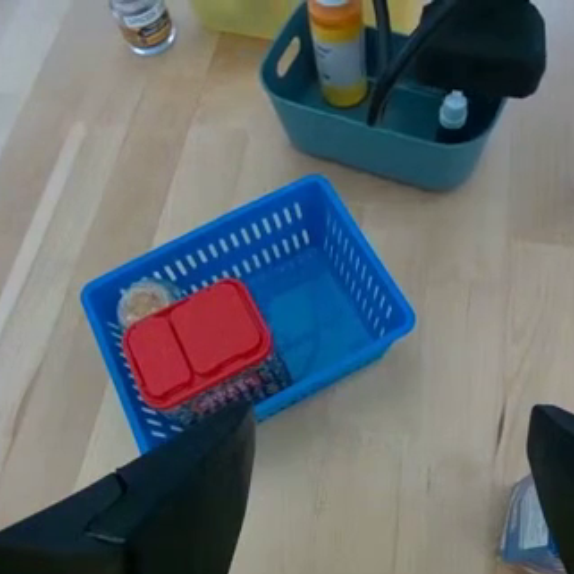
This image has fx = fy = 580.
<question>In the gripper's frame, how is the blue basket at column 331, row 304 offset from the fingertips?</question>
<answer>Left by 0.014 m, then down by 0.055 m, then forward by 0.250 m.</answer>
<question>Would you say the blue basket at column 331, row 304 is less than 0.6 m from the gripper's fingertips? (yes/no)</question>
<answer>Yes.</answer>
